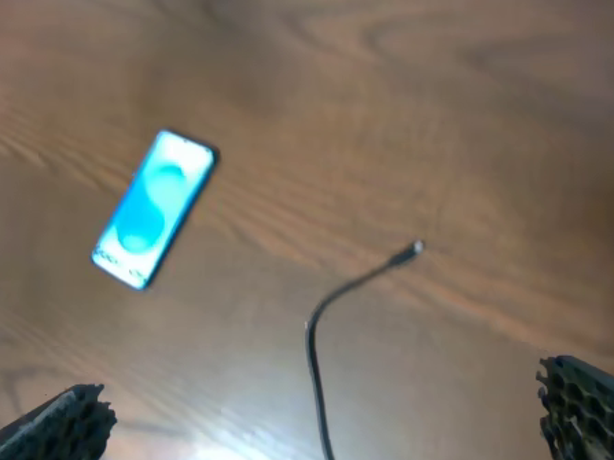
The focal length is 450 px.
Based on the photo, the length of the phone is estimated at 6.2 in.
